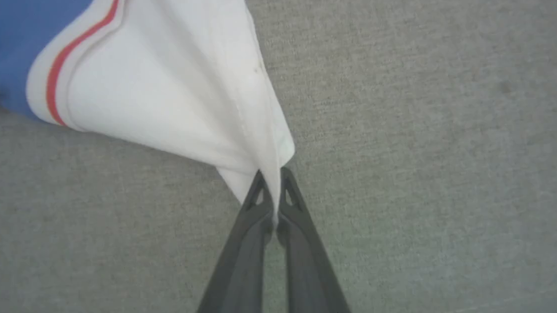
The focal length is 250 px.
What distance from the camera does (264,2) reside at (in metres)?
0.135

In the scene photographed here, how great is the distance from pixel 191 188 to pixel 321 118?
0.076 m

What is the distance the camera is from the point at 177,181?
0.399ft

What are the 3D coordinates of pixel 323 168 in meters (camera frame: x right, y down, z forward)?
(0.023, 0.006, 0.125)

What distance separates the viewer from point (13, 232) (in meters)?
0.120

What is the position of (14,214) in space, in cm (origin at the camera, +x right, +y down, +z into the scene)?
(-14.3, 3.2, 12.1)

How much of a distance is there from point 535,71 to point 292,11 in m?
0.131

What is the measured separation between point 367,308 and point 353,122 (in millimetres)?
91

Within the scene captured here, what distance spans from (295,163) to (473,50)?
0.113m

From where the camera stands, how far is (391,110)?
0.128 meters

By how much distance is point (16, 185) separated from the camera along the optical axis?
0.405 feet

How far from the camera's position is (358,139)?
12.7 cm

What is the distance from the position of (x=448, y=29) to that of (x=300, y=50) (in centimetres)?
8.1

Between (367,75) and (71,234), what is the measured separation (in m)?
0.175

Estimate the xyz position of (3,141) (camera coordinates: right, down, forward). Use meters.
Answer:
(-0.158, -0.008, 0.127)

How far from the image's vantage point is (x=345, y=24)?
5.23 inches

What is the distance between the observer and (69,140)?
12.6cm

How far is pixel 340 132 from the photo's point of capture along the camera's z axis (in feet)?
0.420
